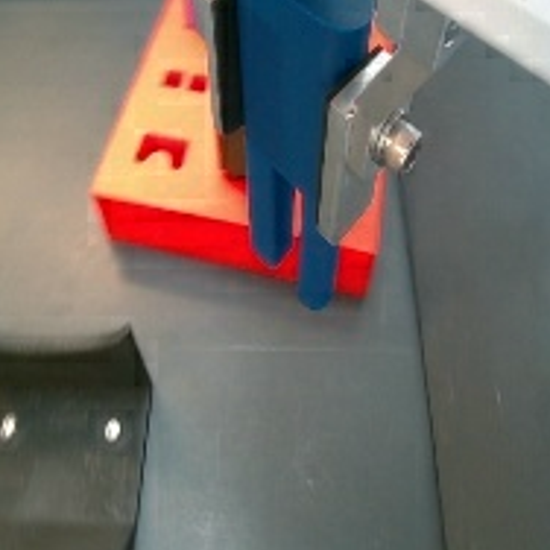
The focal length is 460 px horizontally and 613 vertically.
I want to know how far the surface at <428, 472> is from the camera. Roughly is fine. 328 mm
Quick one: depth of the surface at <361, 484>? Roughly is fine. 325 mm
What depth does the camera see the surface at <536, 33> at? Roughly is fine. 68 mm
